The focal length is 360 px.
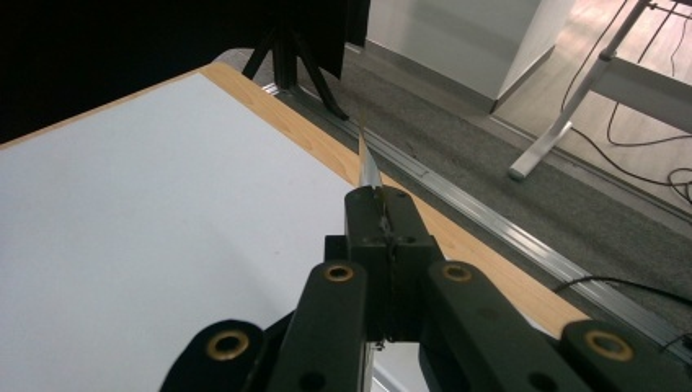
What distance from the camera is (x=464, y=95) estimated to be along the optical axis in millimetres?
1627

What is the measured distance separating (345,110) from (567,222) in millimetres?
956

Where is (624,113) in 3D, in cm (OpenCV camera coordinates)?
(132.6, -39.0, 167.3)

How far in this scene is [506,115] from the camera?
159.6cm

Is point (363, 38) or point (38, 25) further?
point (363, 38)

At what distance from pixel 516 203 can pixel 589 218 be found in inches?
10.21

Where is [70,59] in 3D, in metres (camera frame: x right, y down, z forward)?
(-0.780, -0.387, 1.001)

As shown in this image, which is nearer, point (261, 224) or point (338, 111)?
point (261, 224)

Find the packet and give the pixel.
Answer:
[368, 169]

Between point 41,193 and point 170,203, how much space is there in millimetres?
149

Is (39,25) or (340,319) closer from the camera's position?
(340,319)

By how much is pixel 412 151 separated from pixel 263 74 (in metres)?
0.81

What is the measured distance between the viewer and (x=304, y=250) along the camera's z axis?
38.7 centimetres

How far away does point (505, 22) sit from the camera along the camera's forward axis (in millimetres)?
1342

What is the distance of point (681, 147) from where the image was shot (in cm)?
153.7

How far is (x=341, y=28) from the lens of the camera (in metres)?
1.25

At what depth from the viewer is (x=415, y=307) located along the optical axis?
0.08 meters

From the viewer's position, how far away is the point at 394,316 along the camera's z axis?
8.1 centimetres

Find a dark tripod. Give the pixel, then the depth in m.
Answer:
(296,49), 1.478 m
